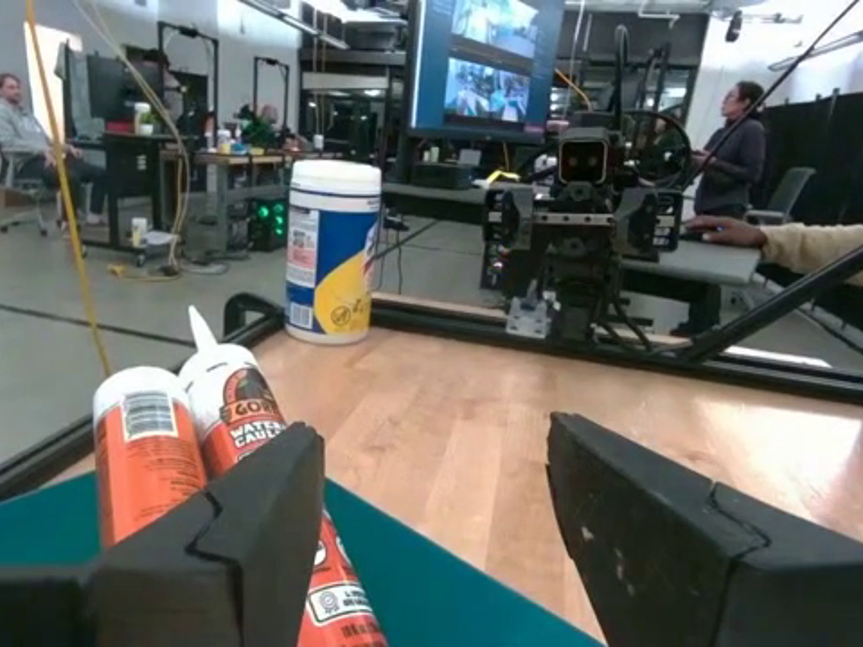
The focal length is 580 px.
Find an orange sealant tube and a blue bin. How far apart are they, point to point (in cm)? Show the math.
Orange sealant tube: at (150, 468), depth: about 25.4 cm
Blue bin: at (35, 531), depth: about 31.1 cm
Offset in the image plane: about 9.8 cm
Depth offset = 31.1 - 25.4 = 5.7 cm
Distance = sqrt(offset in the image plane^2 + depth offset^2) = sqrt(9.8^2 + 5.7^2) = 11.3 cm
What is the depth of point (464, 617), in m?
0.26
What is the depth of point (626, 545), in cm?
7.6
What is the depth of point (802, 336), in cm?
368.2
